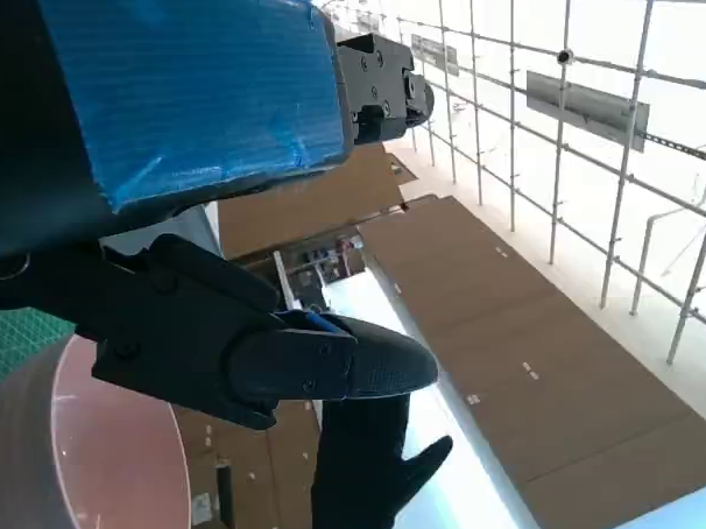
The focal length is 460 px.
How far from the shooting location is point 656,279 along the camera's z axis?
10.122 feet

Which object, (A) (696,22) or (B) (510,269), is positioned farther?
(B) (510,269)

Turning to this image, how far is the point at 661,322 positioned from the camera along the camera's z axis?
3.010 m

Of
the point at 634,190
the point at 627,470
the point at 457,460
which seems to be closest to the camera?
the point at 627,470

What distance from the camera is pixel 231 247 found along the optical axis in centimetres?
383.6

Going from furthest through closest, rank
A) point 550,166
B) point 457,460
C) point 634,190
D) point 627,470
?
1. point 550,166
2. point 634,190
3. point 457,460
4. point 627,470

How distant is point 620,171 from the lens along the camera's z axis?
10.049 ft

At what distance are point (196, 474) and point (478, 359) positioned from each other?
1.666m

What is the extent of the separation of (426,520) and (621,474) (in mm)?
950

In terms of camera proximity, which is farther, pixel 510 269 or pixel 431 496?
pixel 510 269

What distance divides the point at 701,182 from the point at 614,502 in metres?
1.871

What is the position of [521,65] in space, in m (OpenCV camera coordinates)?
(1.343, -1.586, 3.603)

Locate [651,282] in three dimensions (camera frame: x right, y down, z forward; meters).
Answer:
(2.038, 0.123, 3.069)

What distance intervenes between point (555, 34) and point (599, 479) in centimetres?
288.4

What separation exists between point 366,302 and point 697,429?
6.941ft

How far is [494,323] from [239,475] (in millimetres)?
1718

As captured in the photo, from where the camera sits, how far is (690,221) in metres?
2.767

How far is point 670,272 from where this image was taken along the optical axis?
2964mm

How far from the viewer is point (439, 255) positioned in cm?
346.7

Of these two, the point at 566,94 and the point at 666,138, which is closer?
the point at 666,138

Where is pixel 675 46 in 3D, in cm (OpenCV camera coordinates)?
(177.8, -120.6, 247.4)

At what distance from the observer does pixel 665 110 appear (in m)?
2.655

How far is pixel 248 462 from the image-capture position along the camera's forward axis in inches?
93.81
